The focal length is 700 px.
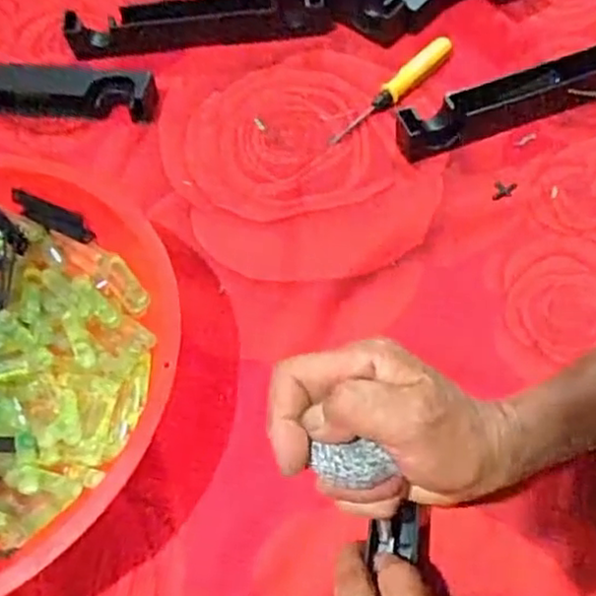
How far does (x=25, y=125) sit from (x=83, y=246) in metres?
0.158

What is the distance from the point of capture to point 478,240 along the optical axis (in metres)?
0.435

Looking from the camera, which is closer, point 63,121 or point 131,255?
point 131,255

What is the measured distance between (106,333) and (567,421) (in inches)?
9.68

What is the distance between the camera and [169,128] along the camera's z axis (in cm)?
51.7

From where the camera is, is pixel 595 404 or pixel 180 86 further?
pixel 180 86

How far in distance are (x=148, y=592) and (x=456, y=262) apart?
0.254m

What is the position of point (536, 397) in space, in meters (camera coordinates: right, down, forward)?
(0.109, 0.046, 0.313)

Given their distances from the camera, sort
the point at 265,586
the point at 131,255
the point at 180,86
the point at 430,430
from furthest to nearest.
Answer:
the point at 180,86 → the point at 131,255 → the point at 265,586 → the point at 430,430

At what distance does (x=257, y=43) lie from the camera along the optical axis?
0.552m

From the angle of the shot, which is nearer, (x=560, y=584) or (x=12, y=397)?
(x=560, y=584)

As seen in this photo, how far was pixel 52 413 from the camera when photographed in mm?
403

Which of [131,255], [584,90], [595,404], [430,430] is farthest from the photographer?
[584,90]

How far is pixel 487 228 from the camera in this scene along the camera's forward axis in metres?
0.439

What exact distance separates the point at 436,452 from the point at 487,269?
7.23 inches

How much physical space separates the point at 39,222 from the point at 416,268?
22.4cm

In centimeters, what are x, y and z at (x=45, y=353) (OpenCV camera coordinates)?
(-14.0, 3.1, 40.4)

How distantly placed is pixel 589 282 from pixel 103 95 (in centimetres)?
36.4

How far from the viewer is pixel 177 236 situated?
0.461 m

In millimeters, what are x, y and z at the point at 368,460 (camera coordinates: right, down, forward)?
(30, 68, 291)

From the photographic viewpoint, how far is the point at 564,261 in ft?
1.406

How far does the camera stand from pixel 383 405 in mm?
281

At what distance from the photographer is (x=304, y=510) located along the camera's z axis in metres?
0.358
